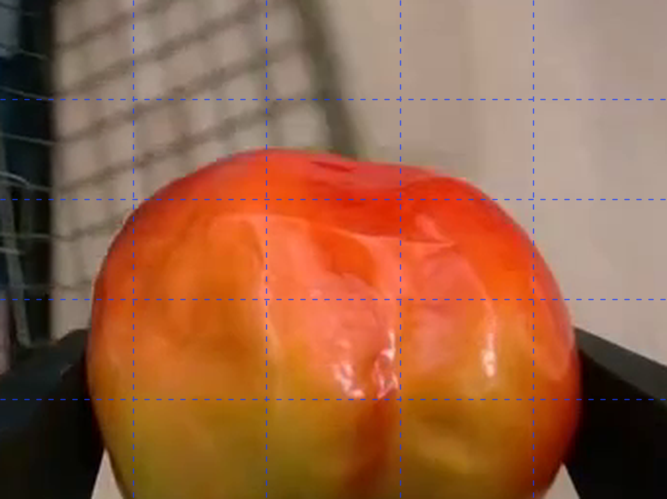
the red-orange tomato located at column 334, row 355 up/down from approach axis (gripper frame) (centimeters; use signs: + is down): -1.8
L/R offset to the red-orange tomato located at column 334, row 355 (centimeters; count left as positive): 0.4
